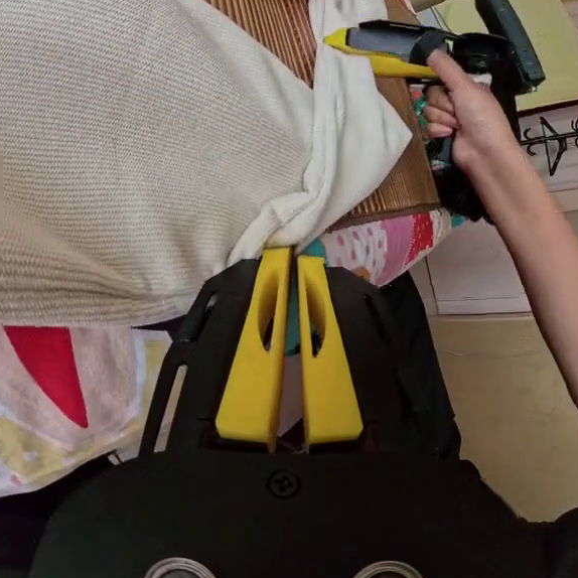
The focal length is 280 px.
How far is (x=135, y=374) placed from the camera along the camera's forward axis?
0.12m

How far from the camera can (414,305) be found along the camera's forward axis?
0.56 m

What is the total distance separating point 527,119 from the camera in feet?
4.57

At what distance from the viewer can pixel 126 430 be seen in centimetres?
12.3

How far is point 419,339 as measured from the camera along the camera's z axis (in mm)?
535
